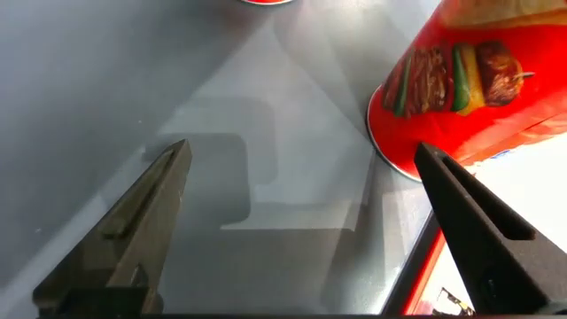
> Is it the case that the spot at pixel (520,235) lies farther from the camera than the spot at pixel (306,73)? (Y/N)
N.
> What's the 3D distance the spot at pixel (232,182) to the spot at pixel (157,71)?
3 inches.
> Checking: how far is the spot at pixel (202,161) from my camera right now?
6 inches.
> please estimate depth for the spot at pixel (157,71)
7 inches.
